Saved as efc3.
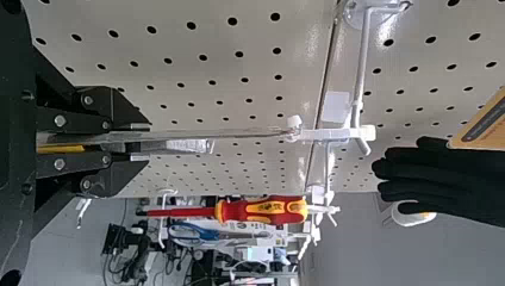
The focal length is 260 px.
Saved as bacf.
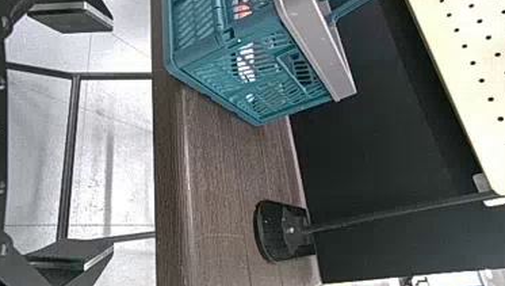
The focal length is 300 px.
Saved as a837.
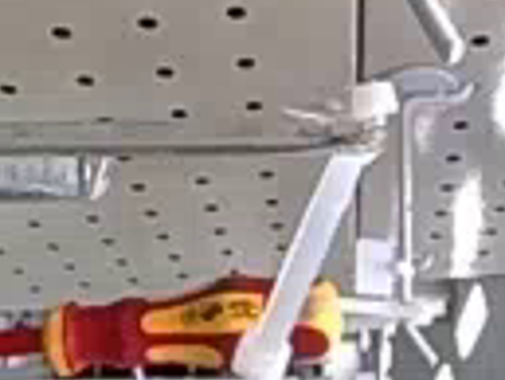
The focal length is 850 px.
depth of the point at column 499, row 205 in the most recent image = 411 mm
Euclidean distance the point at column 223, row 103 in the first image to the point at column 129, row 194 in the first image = 374 mm
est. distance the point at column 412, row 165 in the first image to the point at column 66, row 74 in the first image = 341 mm
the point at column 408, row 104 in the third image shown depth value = 315 mm
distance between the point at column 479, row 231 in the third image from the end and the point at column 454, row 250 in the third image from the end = 339 mm
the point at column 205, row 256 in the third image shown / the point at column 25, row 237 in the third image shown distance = 94 mm
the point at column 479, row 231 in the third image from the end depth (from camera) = 2834 mm
